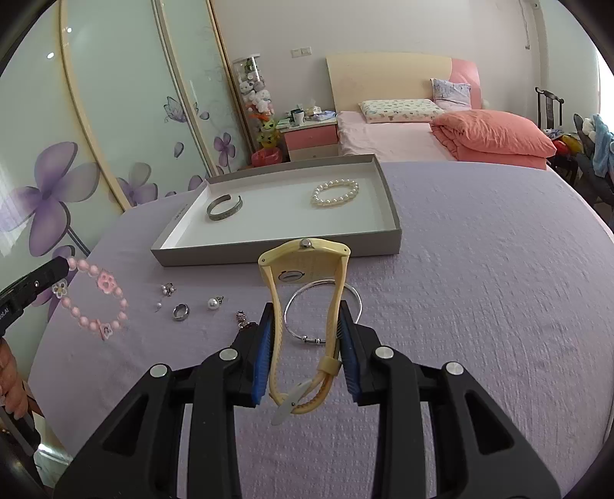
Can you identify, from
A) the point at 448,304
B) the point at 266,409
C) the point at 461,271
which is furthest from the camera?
the point at 461,271

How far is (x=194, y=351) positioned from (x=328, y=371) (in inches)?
6.65

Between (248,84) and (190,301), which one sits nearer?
(190,301)

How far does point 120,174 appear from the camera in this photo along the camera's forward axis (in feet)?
2.495

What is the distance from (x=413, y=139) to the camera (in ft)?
3.987

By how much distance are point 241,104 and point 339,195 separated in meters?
2.098

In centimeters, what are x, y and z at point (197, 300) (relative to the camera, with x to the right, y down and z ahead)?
(-12.7, 6.0, 24.9)

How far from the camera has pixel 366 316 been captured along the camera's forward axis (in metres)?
0.200

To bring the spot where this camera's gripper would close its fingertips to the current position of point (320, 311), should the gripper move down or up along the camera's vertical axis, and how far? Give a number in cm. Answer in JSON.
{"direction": "down", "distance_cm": 2.1}

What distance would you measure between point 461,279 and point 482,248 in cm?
6.1

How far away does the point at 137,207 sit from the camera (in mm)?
530

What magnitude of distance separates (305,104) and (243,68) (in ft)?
2.213

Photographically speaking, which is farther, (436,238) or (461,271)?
(436,238)

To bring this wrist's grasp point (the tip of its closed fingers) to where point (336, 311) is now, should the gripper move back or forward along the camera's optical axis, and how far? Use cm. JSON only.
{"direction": "back", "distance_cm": 2.4}

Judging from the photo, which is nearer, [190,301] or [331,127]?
[190,301]

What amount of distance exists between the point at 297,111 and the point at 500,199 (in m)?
1.953

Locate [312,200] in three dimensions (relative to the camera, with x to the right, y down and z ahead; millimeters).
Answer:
(9, -71, 340)

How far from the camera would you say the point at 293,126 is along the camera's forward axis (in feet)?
5.849

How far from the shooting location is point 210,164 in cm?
148.6

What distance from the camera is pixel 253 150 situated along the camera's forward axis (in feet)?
7.285

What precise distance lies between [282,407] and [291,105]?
2.307m

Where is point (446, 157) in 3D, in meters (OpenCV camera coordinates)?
(0.739, -0.484, 1.026)

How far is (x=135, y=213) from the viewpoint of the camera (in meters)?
0.500

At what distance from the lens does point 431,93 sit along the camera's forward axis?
1.590 meters

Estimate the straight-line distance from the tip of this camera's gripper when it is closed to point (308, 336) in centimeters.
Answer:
7.8

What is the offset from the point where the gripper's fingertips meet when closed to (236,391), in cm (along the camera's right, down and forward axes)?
(-2.3, 0.9, -6.6)

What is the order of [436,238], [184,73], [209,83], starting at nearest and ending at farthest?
[436,238] → [184,73] → [209,83]
